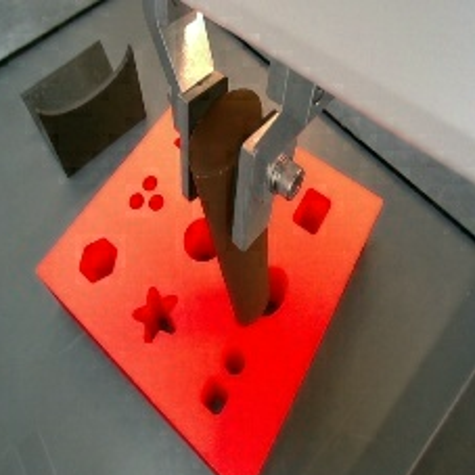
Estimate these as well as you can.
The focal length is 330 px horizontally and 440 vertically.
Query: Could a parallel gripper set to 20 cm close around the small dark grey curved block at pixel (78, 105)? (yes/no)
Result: Yes.
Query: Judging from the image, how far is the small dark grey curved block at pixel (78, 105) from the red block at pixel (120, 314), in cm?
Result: 20.5 cm.
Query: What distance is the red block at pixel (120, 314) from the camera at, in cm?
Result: 27.2 cm.
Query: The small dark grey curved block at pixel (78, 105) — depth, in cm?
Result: 36.6 cm.
